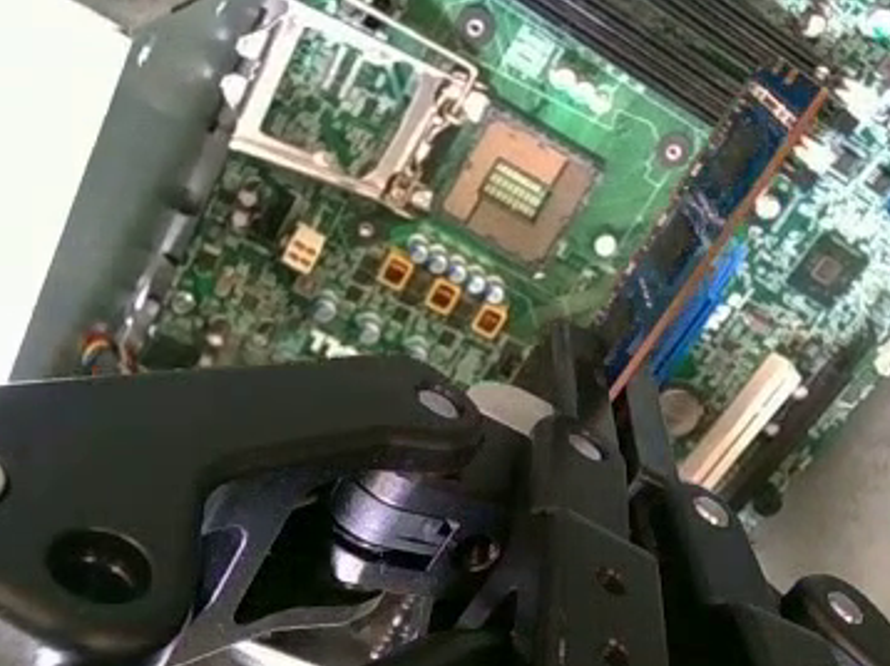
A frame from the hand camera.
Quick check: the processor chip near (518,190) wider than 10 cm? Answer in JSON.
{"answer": false}
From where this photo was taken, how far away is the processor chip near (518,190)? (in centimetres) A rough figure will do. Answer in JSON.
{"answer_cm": 33}
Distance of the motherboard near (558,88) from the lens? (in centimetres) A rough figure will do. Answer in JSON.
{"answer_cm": 31}
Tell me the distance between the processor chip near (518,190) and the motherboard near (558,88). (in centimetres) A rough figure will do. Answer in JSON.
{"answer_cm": 4}
